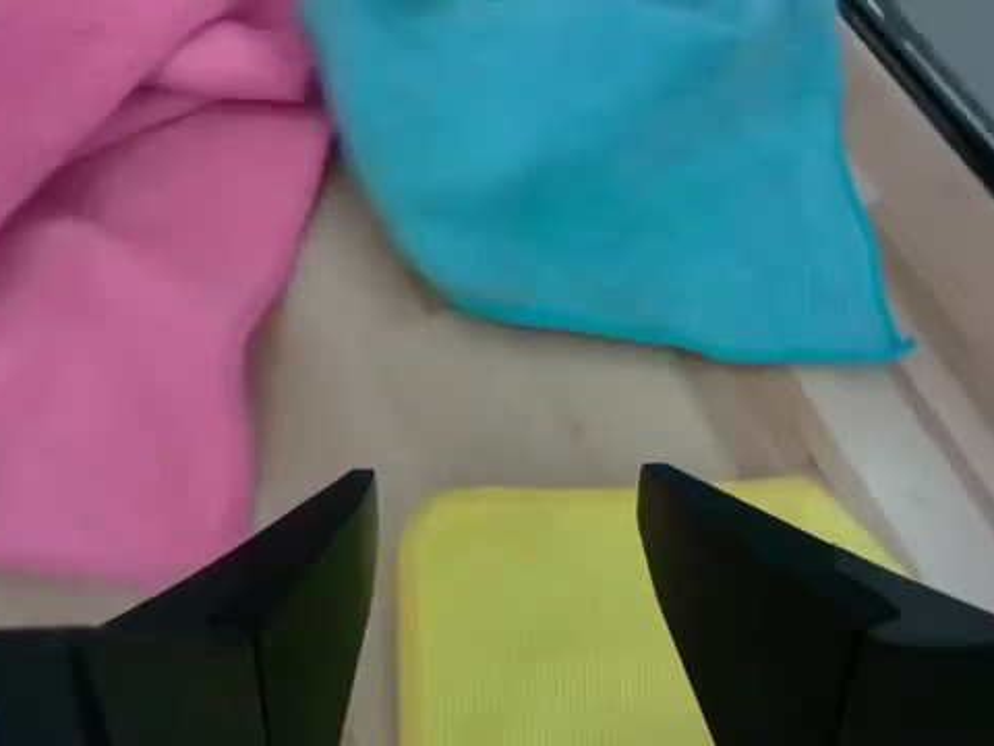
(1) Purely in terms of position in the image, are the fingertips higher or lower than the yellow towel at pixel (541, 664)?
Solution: higher
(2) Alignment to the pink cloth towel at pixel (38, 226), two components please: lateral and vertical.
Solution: left: 12.7cm, up: 3.2cm
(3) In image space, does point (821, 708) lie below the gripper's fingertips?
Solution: yes
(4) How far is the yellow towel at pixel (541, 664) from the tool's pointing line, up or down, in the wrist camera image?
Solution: down: 7.9cm
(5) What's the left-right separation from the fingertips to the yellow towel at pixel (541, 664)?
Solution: right: 1.6cm
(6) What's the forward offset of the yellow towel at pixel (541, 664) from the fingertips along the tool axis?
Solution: 4.8cm
